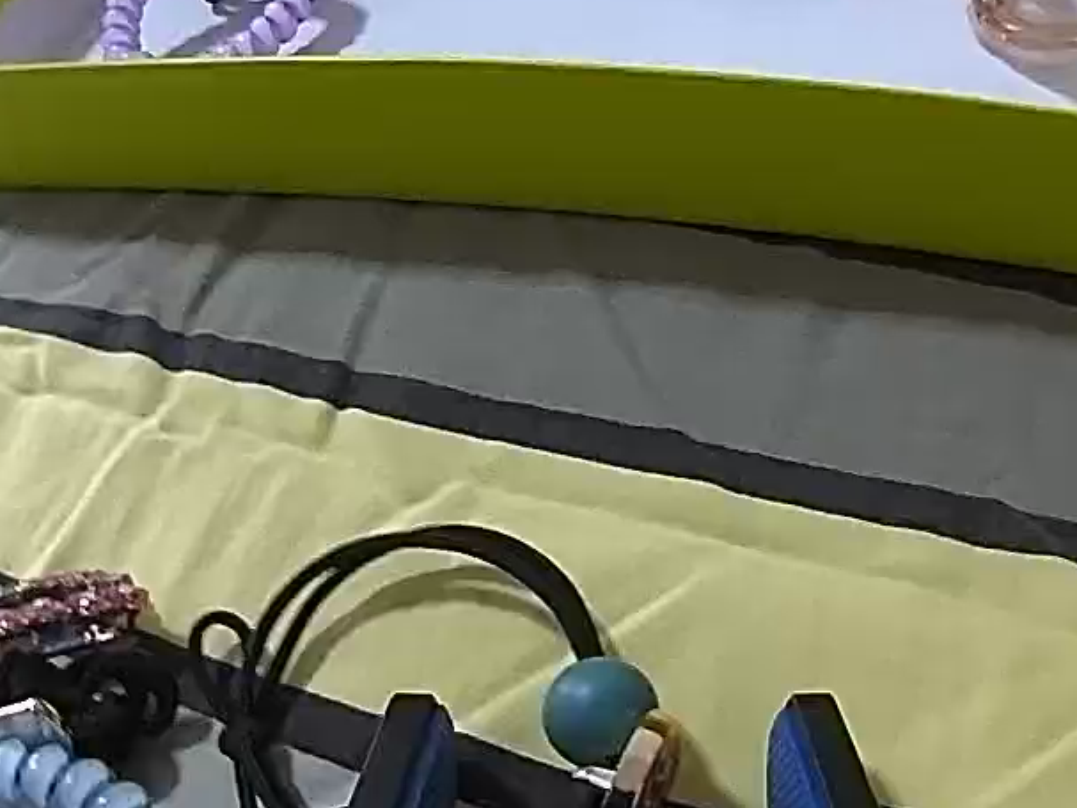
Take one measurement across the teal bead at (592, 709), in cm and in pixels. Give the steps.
Real size ≈ 1.3 cm
Edges: (561, 754), (626, 663)
Size in pixels = √((626 − 561)² + (754 − 663)²) = 112 px
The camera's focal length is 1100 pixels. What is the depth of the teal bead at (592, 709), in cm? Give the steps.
Distance = focal length × real size / size in pixels = 1100 × 1.3 / 112 = 12.8 cm
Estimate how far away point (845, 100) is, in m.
0.15
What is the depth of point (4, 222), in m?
0.20
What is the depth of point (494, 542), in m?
0.14
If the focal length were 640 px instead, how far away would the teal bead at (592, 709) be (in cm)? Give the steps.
Distance = focal length × real size / size in pixels = 640 × 1.3 / 112 = 7.4 cm
